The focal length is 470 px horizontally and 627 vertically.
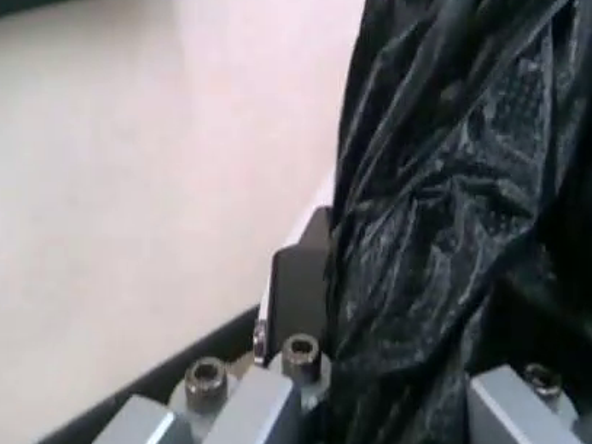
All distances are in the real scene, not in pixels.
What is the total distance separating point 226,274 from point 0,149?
0.29 meters

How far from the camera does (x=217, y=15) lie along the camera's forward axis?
46.9cm

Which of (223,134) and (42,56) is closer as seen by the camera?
(42,56)

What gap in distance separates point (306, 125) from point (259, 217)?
0.353 feet

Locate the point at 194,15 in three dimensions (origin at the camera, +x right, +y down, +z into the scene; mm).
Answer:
(-98, -149, 457)

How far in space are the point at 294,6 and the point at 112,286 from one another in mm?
308

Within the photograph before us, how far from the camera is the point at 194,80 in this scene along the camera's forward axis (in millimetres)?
485

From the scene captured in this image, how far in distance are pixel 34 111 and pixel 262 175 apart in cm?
26.2

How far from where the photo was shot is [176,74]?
47.3 cm

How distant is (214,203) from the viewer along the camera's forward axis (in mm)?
563

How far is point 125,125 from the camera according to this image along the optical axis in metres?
0.46

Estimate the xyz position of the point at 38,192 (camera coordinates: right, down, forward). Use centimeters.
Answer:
(-24.1, -2.0, 43.9)

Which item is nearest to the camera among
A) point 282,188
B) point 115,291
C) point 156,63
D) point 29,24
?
point 29,24

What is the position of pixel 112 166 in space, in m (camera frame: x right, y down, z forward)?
(-0.184, -0.041, 0.472)

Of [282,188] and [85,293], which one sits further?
[282,188]

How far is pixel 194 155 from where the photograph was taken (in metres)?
0.52

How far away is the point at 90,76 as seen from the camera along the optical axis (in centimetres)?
42.7

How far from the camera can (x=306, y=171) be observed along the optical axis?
631mm

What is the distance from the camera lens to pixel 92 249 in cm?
49.4

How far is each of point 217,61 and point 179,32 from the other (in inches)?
1.88

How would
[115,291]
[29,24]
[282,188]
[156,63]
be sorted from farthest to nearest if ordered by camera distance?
[282,188]
[115,291]
[156,63]
[29,24]

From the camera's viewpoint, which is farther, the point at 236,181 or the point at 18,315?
the point at 236,181

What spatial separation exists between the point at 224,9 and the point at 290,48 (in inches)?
3.54
